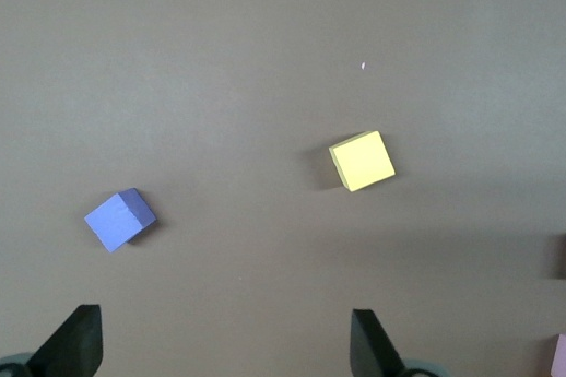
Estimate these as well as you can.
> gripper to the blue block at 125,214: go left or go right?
Left
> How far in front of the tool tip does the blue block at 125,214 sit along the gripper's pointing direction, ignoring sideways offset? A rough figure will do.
~40 cm
